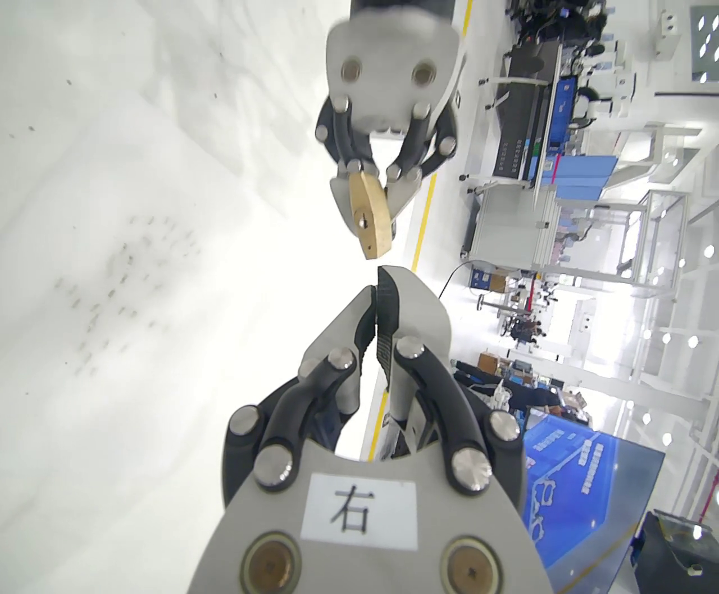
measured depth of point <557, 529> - 160.6 cm
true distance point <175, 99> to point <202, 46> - 5.5 cm
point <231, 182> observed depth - 26.5 cm
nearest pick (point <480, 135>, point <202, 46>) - point <202, 46>
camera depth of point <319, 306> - 40.4 cm
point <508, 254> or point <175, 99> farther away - point <508, 254>
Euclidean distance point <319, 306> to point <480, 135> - 351.3 cm
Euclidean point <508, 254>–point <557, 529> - 241.5 cm
